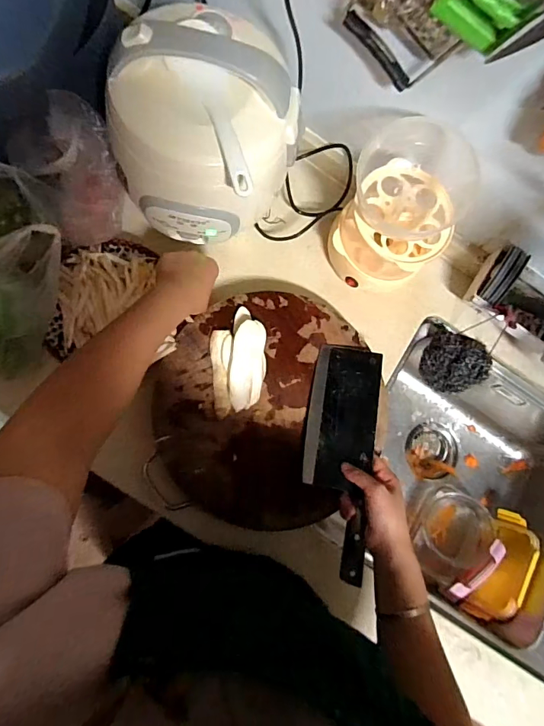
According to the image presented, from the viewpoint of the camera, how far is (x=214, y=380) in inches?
22.69

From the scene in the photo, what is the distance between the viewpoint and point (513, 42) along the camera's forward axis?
379mm

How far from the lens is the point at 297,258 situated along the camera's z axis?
2.243 feet

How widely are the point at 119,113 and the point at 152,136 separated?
0.041 m

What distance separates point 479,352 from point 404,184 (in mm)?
279

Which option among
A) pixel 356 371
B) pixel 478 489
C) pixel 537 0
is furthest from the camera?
pixel 478 489

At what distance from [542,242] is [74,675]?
0.704 m

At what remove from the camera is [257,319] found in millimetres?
599

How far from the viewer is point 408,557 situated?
49.4 cm

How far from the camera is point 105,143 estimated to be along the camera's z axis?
1.708 feet

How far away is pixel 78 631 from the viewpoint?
251 mm

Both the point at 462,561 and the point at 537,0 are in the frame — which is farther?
the point at 462,561

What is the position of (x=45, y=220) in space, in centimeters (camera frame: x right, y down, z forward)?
(-26.5, -16.7, 50.2)

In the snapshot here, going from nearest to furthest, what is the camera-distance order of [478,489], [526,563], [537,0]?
[537,0], [526,563], [478,489]

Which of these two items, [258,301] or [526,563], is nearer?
[258,301]

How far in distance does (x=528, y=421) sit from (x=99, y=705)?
2.820ft

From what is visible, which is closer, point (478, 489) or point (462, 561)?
point (462, 561)

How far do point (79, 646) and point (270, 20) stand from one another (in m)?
0.670

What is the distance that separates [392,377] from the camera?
68.3 cm

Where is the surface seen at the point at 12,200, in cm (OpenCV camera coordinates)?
(-30.2, -18.9, 50.0)

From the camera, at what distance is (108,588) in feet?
0.995

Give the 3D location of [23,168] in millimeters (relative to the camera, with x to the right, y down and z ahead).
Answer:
(-276, -216, 477)

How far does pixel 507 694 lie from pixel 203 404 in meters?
0.598
